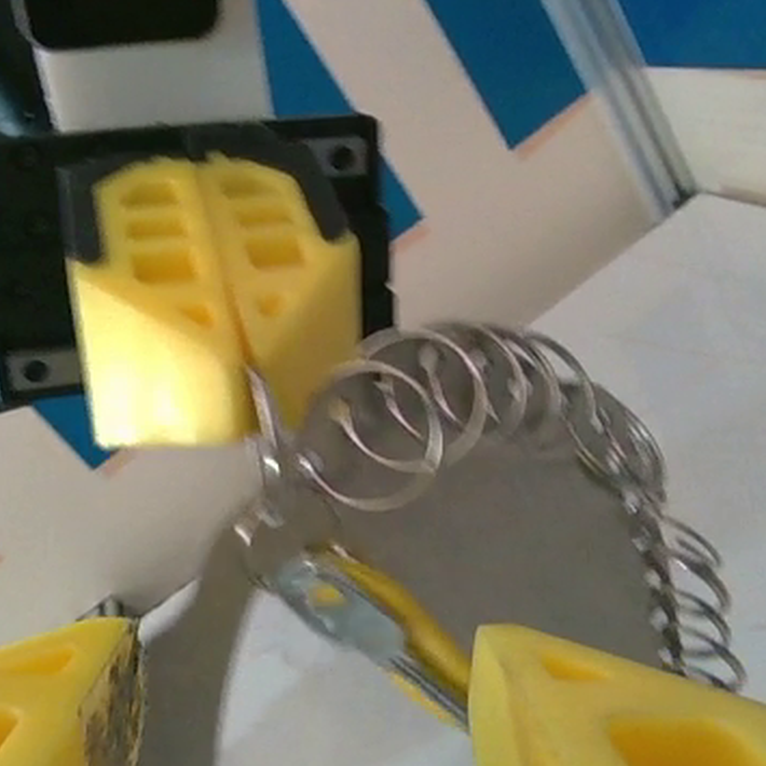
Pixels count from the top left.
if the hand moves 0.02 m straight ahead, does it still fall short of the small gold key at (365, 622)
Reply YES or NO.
YES
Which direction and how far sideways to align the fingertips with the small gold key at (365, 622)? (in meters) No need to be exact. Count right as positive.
0.01
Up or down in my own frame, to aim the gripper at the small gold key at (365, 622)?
down
